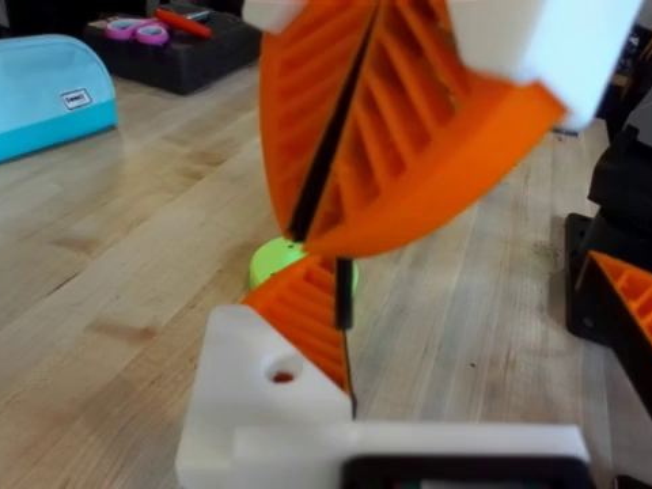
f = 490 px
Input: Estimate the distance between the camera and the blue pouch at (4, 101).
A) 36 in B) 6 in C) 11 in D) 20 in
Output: D
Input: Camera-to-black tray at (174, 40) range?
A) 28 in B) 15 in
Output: A
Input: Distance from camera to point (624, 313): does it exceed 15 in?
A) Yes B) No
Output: B
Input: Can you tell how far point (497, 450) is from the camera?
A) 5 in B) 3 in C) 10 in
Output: B
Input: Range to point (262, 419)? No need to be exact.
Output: 4 in
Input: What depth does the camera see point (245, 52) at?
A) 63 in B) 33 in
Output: B
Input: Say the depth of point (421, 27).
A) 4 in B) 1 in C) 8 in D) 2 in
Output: A
